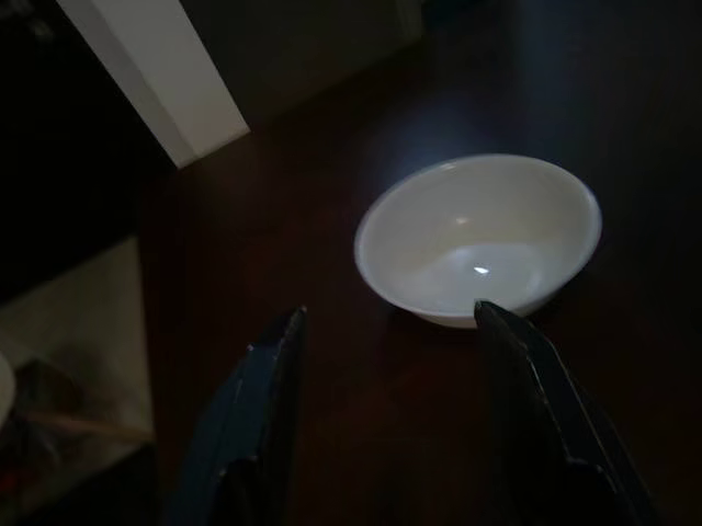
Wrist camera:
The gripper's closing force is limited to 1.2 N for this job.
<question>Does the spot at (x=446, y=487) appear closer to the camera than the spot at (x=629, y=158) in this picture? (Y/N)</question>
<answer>Y</answer>
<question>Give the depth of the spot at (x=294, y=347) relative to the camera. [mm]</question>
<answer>93 mm</answer>
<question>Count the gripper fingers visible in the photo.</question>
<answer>Two</answer>
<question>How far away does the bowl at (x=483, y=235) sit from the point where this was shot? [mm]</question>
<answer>313 mm</answer>
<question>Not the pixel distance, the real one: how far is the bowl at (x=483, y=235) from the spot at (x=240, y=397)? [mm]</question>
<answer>266 mm</answer>
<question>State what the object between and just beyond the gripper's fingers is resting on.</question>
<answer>A dark reddish-brown surface</answer>
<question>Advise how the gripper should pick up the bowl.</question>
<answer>Grip it gently by the rim with one finger inside and one outside, and keep it level while lifting.</answer>
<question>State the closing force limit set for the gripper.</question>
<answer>1.2 N</answer>
